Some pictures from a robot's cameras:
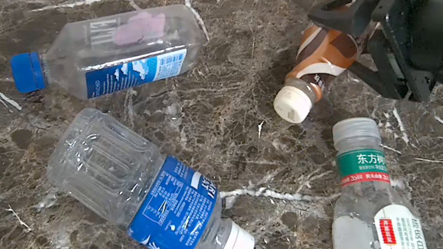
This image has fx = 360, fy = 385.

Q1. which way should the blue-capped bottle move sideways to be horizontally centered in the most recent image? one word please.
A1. right

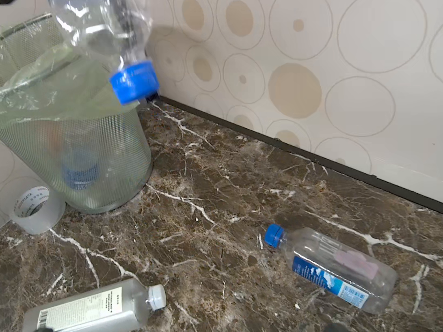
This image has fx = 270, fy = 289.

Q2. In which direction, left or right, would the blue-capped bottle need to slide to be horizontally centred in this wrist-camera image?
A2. left

